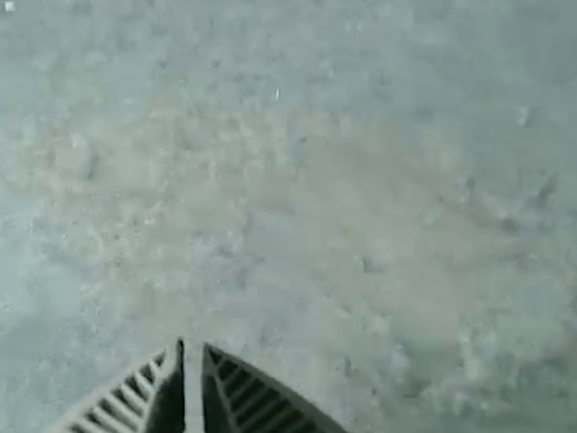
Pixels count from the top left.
Is the bare desk near (377, 199) less than 0.58 meters away from where the picture was taken? Answer yes or no. Yes
How far is the surface at (50, 284) from me, looking through this camera, in m? Just the number. 0.257
ok so the surface at (341, 368) and the surface at (465, 156), which one is further away from the camera in this shot surface at (465, 156)
Tell me the distance between the camera and the surface at (356, 315). (in m) Just the number. 0.227
how far is it the bare desk near (377, 199) to the surface at (351, 211)
(in m) Just the number. 0.012
